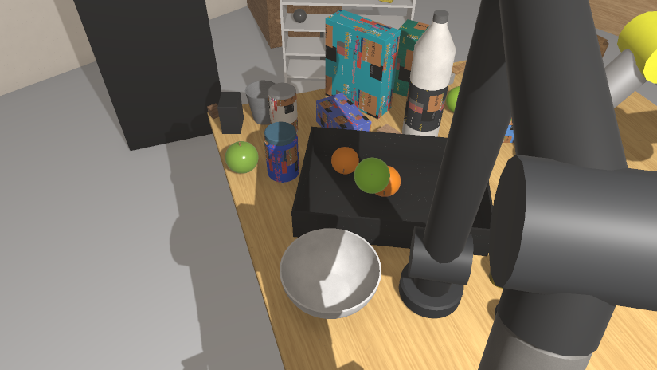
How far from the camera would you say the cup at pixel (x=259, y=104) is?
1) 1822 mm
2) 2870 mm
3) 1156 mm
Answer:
3) 1156 mm
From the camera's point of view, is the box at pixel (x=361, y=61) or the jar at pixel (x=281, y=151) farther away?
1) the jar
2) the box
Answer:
2) the box
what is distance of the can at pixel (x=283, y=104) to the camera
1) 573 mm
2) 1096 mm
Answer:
2) 1096 mm
